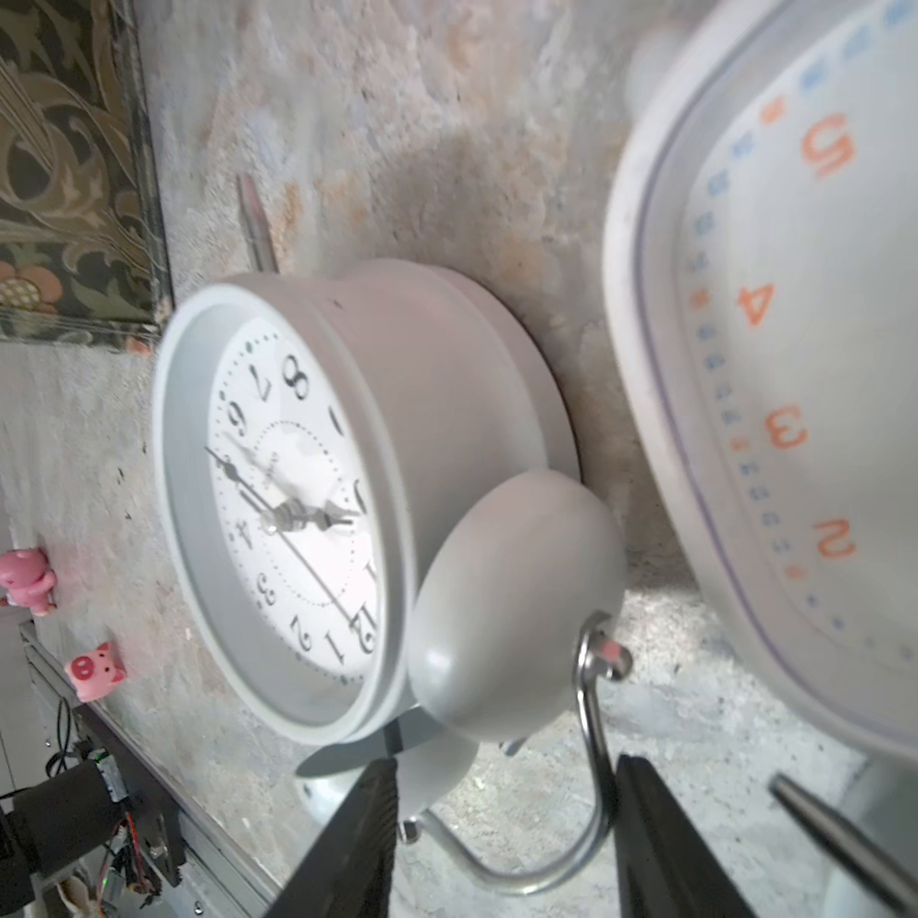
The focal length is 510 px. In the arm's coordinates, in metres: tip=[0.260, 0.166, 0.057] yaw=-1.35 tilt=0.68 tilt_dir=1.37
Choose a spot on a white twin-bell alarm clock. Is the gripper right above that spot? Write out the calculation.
White twin-bell alarm clock: pixel (289, 509)
Spot straight below the gripper: (621, 663)
Error right in the image: about -0.070 m
Error up in the image: about 0.036 m
Image right, in the arm's axes = (cos(yaw), sin(yaw)) = (cos(-1.35), sin(-1.35)) = (0.219, -0.976)
Image up, in the arm's axes = (-sin(yaw), cos(yaw)) = (0.976, 0.219)
Move = error right * image right + error up * image up = -0.070 * (0.219, -0.976) + 0.036 * (0.976, 0.219) = (0.020, 0.076) m
Goal = tip + move = (0.260, 0.166) + (0.020, 0.076) = (0.280, 0.242) m
Distance to move = sqrt(0.020^2 + 0.076^2) = 0.079 m
Lined up (within 0.02 m)? 0.079 >= 0.02, so no
